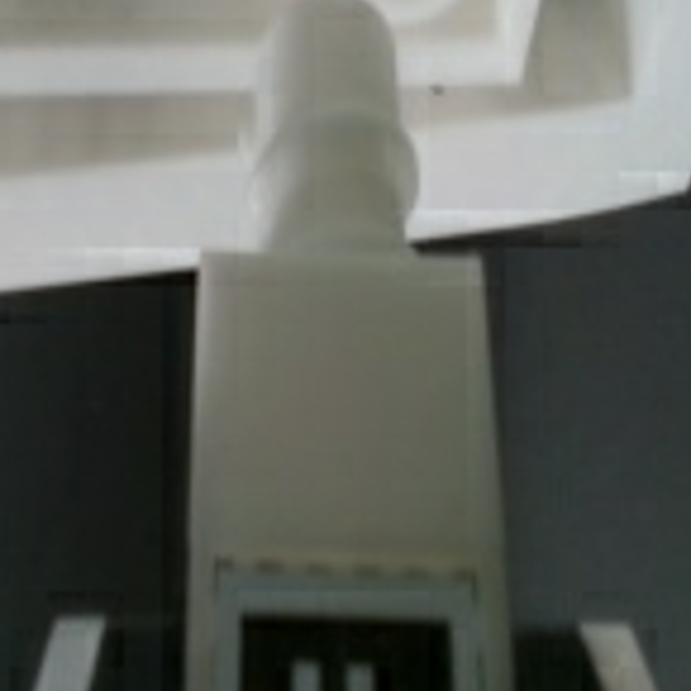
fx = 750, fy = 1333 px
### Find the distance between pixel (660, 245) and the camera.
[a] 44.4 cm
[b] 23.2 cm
b

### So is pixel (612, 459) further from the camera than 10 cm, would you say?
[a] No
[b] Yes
b

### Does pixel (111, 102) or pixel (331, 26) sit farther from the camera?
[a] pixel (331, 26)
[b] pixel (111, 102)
b

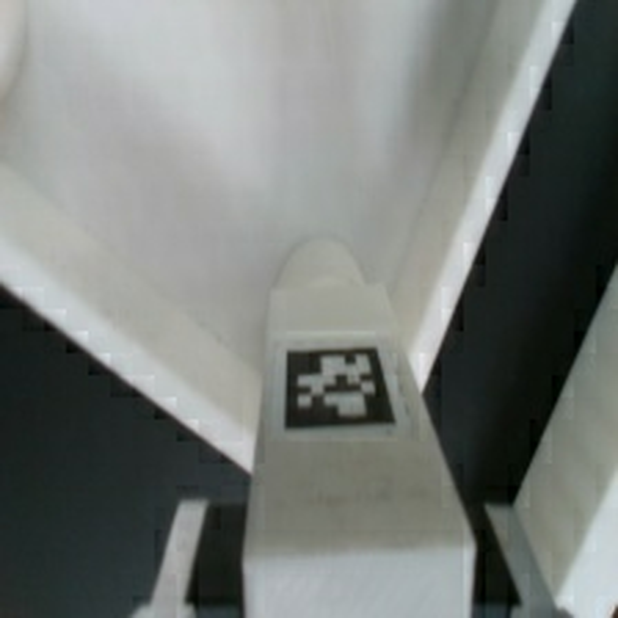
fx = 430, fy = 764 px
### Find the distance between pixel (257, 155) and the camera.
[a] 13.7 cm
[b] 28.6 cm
a

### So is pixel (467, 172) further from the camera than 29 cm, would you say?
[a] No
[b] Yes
a

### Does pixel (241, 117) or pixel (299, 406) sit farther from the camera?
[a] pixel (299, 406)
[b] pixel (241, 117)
b

